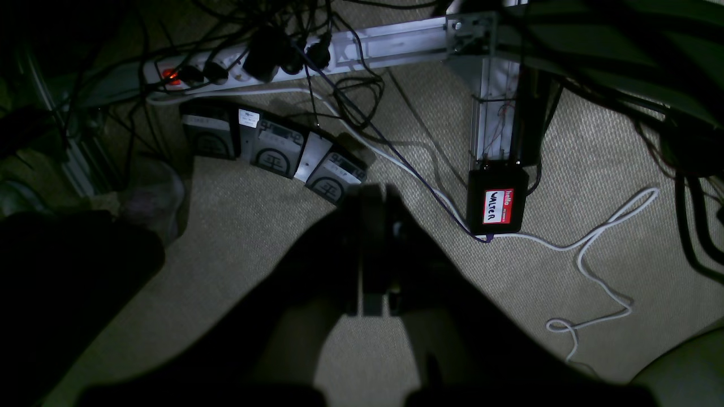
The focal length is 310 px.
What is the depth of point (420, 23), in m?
0.472
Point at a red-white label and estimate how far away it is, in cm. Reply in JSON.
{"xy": [499, 196], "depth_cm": 60.5}
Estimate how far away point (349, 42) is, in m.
0.483
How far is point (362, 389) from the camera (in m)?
1.044
